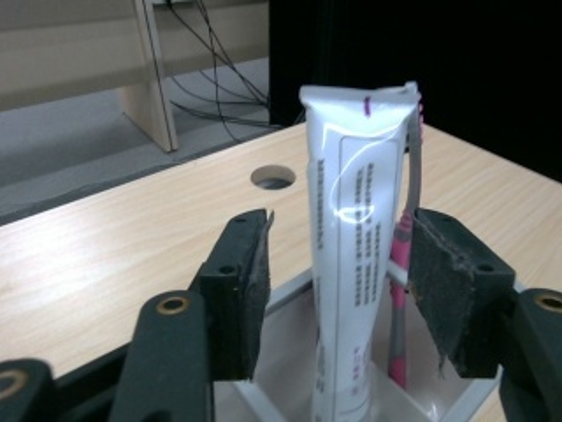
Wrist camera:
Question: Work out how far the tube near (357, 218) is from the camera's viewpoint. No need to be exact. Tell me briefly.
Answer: Roughly 5 inches.

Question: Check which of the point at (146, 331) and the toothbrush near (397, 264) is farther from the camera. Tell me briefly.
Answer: Looks like the toothbrush near (397, 264).

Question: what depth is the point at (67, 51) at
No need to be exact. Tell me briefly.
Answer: Looks like 51 inches.

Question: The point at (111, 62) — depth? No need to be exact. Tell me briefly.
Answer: 55 inches or so.

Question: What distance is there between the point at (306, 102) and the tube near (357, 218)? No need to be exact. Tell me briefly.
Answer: Around 2 inches.

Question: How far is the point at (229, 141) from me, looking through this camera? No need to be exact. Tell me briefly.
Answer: Roughly 70 inches from the viewpoint.

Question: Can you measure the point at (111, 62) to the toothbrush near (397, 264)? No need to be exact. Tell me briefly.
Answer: Looks like 59 inches.

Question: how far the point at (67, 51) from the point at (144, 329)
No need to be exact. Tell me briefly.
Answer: 60 inches

